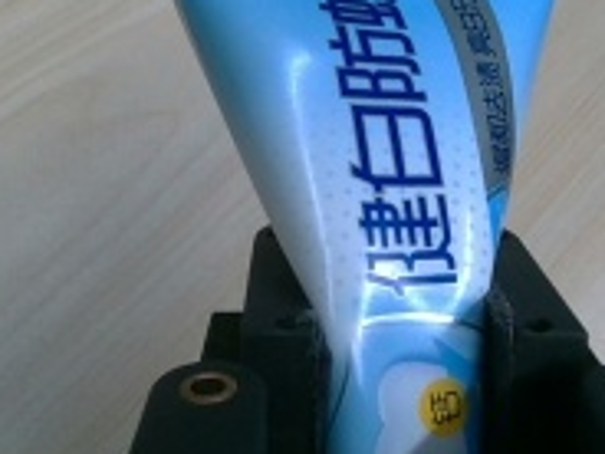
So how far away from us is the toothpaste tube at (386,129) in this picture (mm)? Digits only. 85
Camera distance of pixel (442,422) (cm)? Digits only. 8.1
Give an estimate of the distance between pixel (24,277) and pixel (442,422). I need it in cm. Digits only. 11.5
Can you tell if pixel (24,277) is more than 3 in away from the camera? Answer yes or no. Yes.
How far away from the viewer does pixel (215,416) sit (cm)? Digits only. 6.7
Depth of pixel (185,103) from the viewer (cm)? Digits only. 19.0
